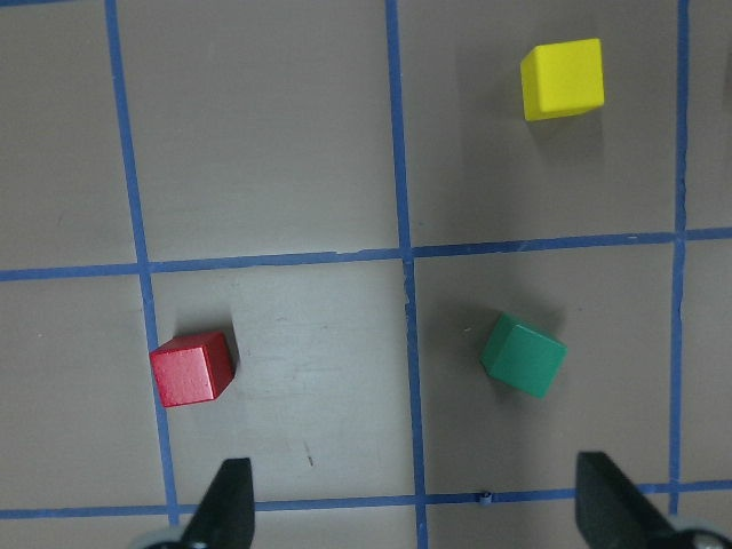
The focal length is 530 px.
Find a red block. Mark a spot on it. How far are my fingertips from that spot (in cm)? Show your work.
Where the fingertips would meet: pixel (410, 466), depth ≈ 16.0 cm
Red block: pixel (191, 366), depth ≈ 43.9 cm
Ahead = object depth − fingertip depth = 43.9 − 16.0 = 27.9 cm
Right of the fingertips ≈ -15.9 cm
Down from the fingertips ≈ 1.7 cm
Distance = √(ahead² + right² + down²) = √(27.9² + (-15.9)² + 1.7²) = 32.2 cm
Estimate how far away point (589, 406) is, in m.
0.493
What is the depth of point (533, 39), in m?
0.448
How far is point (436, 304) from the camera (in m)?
0.481
